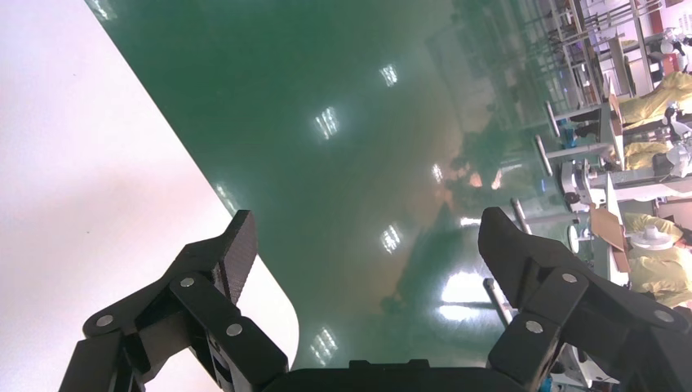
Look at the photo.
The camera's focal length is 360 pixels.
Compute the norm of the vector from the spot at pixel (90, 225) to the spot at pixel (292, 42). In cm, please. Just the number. 31.6
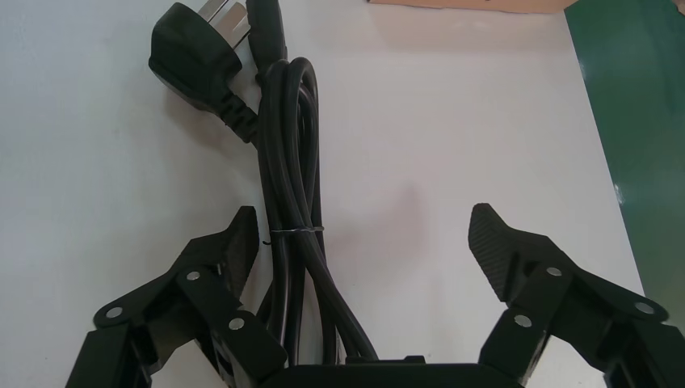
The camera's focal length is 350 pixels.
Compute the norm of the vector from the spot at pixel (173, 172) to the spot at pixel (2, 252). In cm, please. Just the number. 6.7
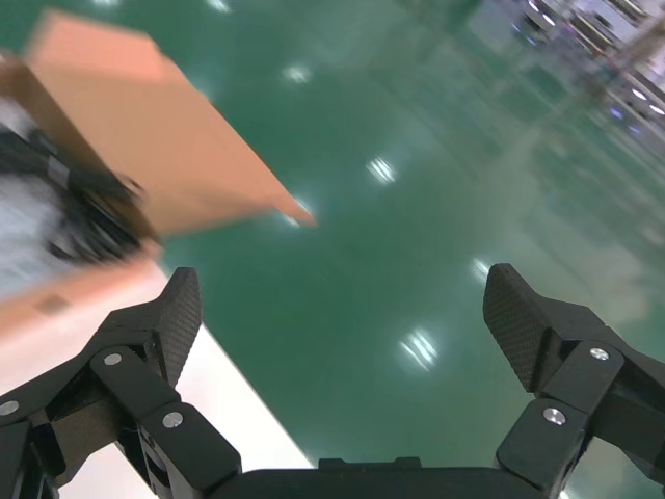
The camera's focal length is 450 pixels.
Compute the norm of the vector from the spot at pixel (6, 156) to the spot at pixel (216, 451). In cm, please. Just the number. 41.7
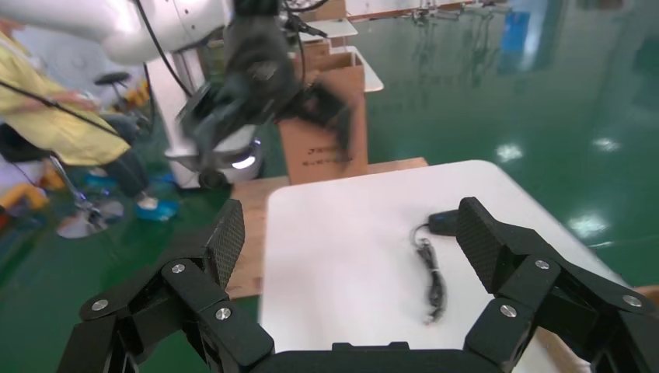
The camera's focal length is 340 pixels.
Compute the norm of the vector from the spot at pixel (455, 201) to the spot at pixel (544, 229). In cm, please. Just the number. 17.7
